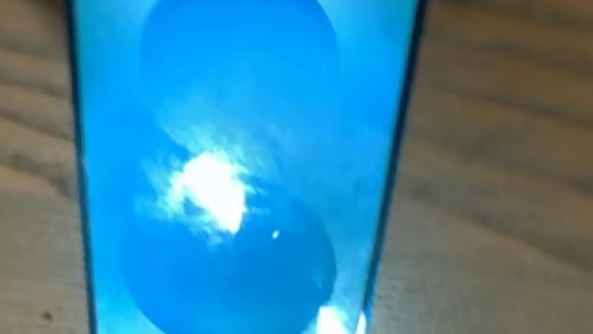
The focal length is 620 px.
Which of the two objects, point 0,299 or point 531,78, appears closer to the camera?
point 531,78

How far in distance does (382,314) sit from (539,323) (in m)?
0.043

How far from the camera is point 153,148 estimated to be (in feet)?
0.461

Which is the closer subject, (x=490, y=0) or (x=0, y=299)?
(x=490, y=0)

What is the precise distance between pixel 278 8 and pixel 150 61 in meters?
0.030

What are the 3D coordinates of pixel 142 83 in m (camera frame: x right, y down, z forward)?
(-0.034, -0.018, 0.134)

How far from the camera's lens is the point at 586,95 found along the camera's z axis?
14.8cm

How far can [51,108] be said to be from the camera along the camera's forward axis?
5.69 inches

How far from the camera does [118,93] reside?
135 millimetres

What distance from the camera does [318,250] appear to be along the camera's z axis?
6.01 inches

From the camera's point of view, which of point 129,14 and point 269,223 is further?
point 269,223

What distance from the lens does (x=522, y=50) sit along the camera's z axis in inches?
5.63

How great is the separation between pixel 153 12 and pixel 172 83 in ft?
0.052

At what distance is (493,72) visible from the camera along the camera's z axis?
14.5 cm

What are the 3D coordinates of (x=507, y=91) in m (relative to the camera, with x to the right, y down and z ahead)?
(0.048, -0.017, 0.147)

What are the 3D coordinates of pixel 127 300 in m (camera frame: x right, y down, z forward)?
(-0.045, 0.036, 0.159)

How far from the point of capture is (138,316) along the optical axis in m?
0.161

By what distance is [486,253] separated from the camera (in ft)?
0.542

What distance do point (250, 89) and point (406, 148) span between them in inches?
1.67

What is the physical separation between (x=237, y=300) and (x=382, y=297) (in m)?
0.041

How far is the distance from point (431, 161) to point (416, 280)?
0.115 ft
